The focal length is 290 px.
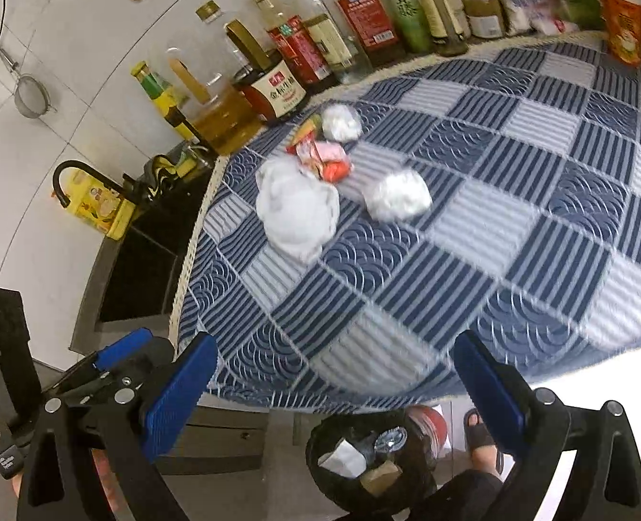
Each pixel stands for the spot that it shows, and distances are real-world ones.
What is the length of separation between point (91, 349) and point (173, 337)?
1.387 ft

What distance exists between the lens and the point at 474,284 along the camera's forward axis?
19.8 cm

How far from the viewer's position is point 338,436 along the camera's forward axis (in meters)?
0.539

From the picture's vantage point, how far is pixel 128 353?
200mm

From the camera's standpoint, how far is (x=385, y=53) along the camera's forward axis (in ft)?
1.277

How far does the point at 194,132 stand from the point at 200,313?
0.400 m

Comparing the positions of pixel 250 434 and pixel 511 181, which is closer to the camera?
pixel 511 181

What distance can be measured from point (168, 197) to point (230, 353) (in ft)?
1.591

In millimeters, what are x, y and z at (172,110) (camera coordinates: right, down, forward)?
(-301, -298, 479)

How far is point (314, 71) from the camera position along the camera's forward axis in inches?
16.56

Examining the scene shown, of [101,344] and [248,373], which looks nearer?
[248,373]

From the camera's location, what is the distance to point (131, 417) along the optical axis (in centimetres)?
6.1

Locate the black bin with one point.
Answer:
[365, 463]

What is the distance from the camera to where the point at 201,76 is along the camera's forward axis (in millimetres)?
395

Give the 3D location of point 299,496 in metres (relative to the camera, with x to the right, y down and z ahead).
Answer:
(-0.099, 0.975, 0.917)

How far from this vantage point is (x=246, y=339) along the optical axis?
11.31 inches

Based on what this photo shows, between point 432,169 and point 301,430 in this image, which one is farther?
point 301,430

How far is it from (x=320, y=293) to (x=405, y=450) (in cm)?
45.6
